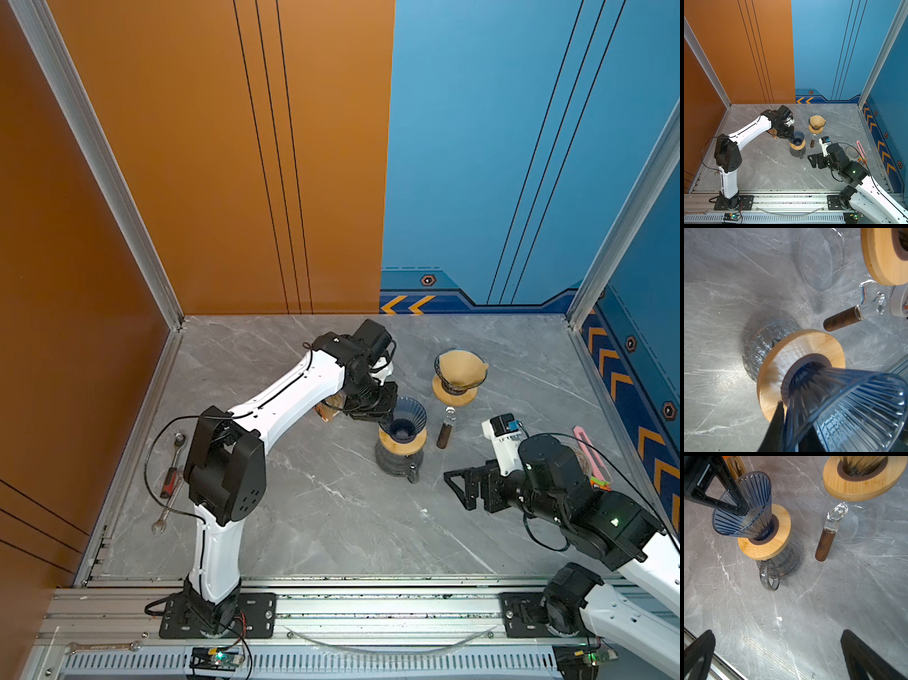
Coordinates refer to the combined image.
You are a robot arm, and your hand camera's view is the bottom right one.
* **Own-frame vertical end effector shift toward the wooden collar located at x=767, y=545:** Up
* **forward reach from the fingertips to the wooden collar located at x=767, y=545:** 131 millimeters
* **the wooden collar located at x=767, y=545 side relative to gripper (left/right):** Left
